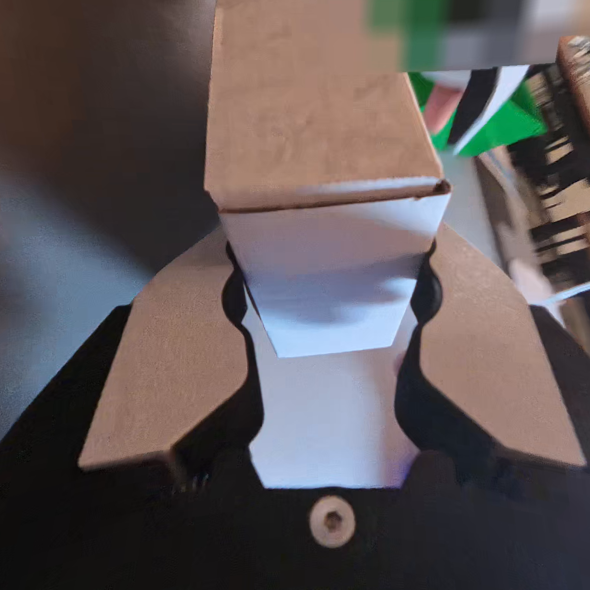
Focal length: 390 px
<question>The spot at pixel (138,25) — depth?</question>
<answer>0.193 metres.</answer>
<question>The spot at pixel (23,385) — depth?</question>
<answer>0.136 metres.</answer>
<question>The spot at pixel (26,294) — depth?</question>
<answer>0.141 metres.</answer>
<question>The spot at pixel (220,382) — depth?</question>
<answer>0.077 metres.</answer>
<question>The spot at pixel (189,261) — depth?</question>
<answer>0.109 metres.</answer>
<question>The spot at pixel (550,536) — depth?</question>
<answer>0.049 metres.</answer>
